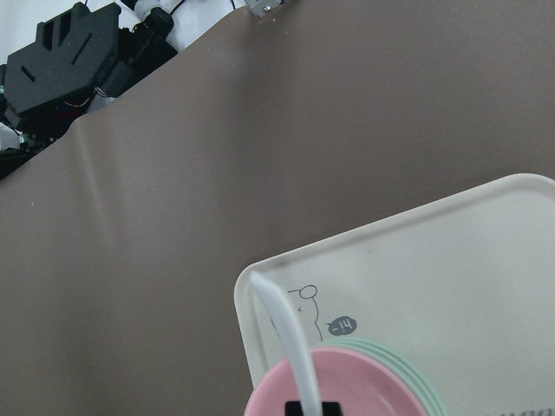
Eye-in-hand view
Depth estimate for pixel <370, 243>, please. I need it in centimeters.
Looks like 36.6cm.
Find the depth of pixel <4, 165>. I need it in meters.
About 0.659m.
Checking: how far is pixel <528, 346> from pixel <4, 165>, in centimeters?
approx 75.5cm
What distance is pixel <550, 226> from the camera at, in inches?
Looks like 11.9in.
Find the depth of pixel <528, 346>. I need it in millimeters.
Depth: 301mm.
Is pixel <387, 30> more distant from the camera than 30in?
No
